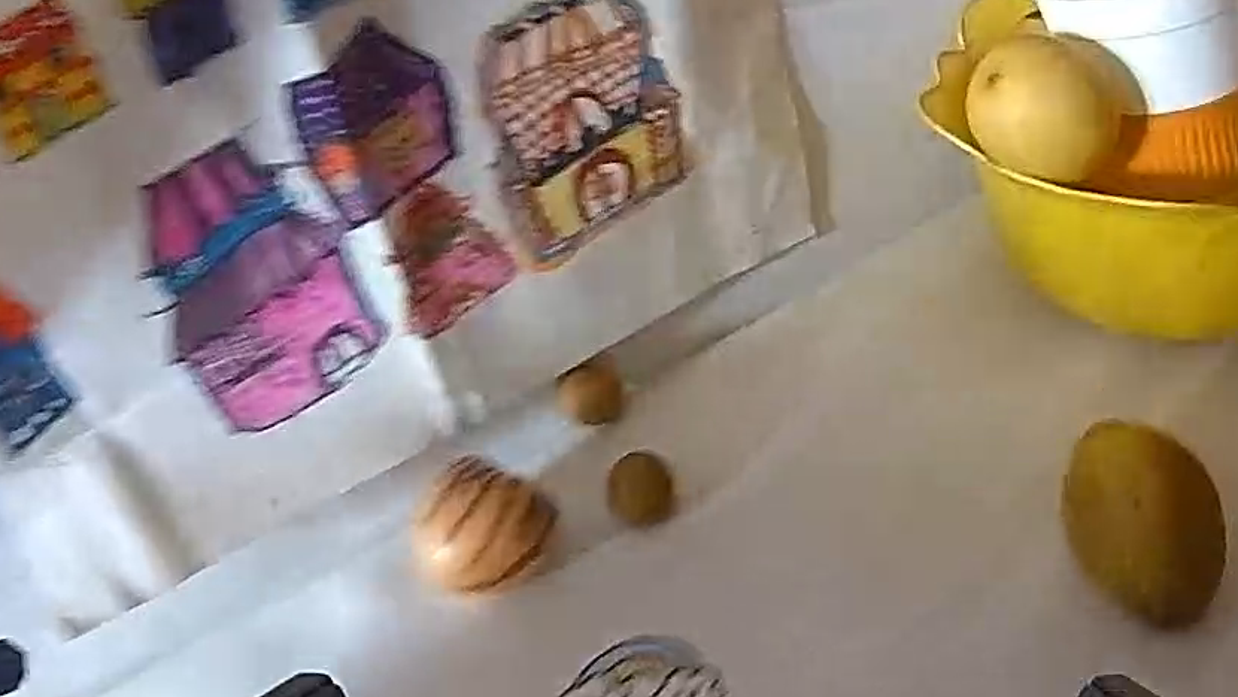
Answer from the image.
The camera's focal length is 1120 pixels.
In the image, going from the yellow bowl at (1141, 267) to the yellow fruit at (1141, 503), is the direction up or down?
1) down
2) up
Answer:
1
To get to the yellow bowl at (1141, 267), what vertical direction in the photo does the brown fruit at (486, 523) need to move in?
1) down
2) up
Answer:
2
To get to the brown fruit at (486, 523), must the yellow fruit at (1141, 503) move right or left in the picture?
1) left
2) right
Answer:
1
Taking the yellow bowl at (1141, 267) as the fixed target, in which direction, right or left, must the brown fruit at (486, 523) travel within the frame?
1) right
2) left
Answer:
1
